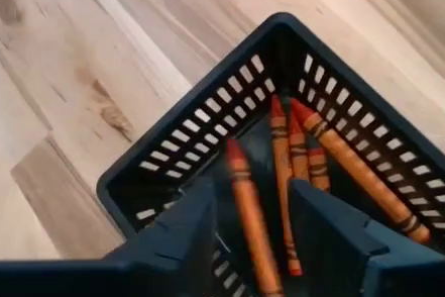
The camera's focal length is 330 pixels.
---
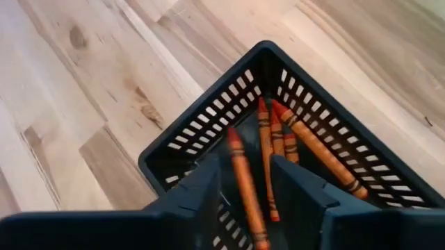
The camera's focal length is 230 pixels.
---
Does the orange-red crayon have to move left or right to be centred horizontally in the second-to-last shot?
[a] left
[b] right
a

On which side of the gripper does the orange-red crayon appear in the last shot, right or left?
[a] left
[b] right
b

